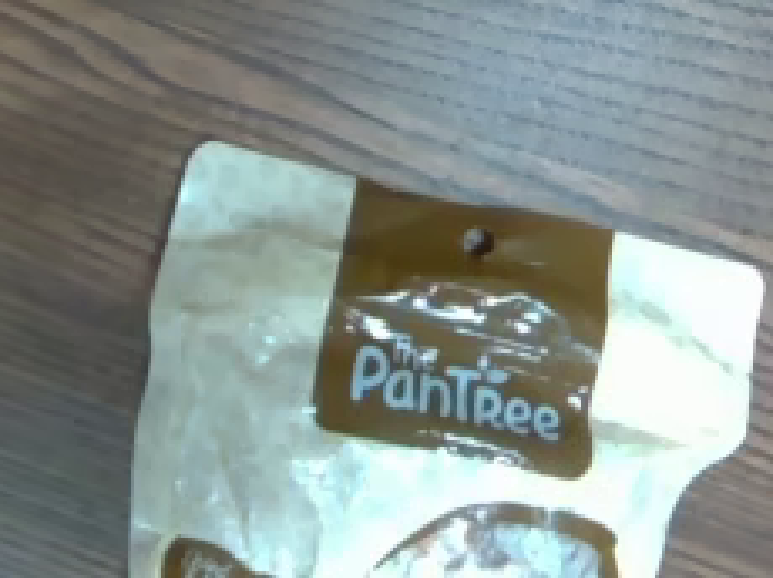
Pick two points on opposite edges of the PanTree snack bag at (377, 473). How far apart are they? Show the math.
Real size ≈ 13.9 cm
Endpoints: (139, 438), (671, 517)
Apparent size = √((671 - 139)² + (517 - 438)²) = 538 px
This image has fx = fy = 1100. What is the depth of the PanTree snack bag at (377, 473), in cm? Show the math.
Distance from the camera = focal length · real size / apparent size = 1100 · 13.9 / 538 = 28.4 cm
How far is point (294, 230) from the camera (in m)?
0.281
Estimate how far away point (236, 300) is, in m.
0.272
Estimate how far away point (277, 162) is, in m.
0.288
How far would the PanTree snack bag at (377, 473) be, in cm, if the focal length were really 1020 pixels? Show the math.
Distance from the camera = focal length · real size / apparent size = 1020 · 13.9 / 538 = 26.4 cm
